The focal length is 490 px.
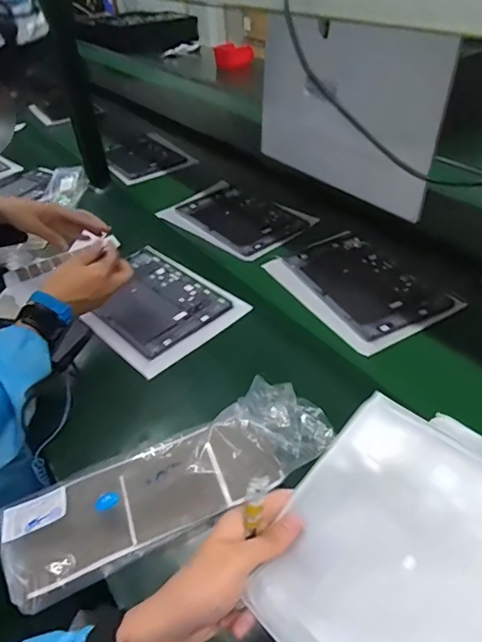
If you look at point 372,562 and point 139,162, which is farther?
point 139,162

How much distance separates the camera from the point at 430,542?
0.34 metres

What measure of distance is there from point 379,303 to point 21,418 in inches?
21.02

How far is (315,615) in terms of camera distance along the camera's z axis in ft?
1.09

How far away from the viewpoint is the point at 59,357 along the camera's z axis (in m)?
0.66

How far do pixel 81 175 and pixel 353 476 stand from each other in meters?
0.99

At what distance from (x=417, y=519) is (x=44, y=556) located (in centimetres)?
38.2

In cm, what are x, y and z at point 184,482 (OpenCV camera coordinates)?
(-6.0, 17.2, 52.2)

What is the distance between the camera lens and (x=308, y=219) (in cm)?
97.3

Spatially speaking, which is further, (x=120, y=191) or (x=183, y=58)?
(x=183, y=58)

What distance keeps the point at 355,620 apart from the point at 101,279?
52.5 cm

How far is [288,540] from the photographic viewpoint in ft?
1.19

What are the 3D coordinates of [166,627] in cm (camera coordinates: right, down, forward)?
(-5.1, 21.0, 33.7)

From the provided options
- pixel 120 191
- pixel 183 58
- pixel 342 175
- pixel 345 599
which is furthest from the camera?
pixel 183 58

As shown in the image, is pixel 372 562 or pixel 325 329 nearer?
pixel 372 562

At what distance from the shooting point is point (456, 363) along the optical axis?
28.05 inches

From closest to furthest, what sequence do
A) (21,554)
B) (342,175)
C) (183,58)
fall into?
(21,554) → (342,175) → (183,58)

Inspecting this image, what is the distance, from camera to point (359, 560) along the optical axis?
344 millimetres

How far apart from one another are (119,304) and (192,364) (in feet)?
0.57

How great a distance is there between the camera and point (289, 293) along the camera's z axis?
2.612 ft

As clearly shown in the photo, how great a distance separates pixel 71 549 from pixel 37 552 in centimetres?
3.7

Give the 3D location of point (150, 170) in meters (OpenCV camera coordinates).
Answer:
(-0.223, -0.368, 1.207)

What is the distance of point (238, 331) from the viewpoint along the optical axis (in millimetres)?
746
